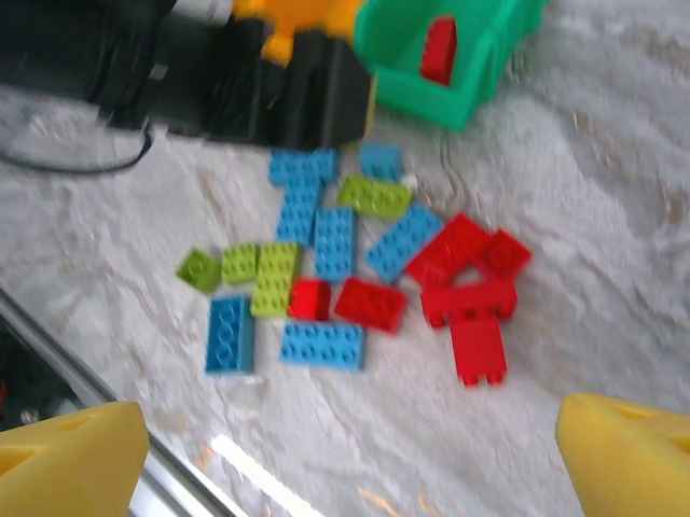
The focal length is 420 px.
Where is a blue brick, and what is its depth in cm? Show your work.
Location: (331, 345)
Edge pixels: (282, 341), (364, 348)
Apparent size = sqrt((364 - 282)^2 + (348 - 341)^2) = 82 px
Real size ≈ 6.5 cm
Depth = focal length * real size / apparent size = 420 * 6.5 / 82 = 33.3 cm
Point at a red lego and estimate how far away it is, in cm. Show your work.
Location: (372, 306)
Edge pixels: (340, 294), (401, 315)
Apparent size = sqrt((401 - 340)^2 + (315 - 294)^2) = 65 px
Real size ≈ 5.0 cm
Depth = focal length * real size / apparent size = 420 * 5.0 / 65 = 32.3 cm
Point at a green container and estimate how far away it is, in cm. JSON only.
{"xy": [391, 27], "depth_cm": 39.2}
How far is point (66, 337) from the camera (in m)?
0.41
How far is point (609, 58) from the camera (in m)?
0.36
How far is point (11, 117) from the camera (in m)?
0.60
